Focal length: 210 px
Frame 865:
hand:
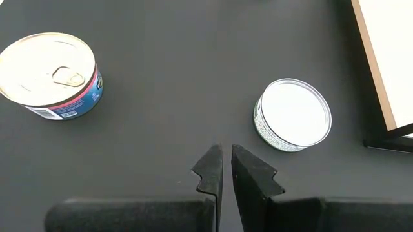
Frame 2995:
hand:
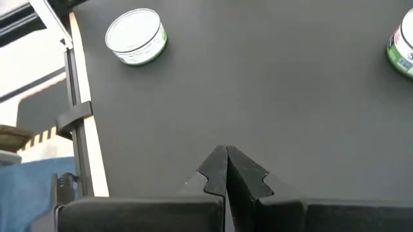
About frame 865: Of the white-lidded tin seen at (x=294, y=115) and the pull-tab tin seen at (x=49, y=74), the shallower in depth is the pull-tab tin.
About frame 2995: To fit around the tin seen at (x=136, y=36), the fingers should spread 82 mm.
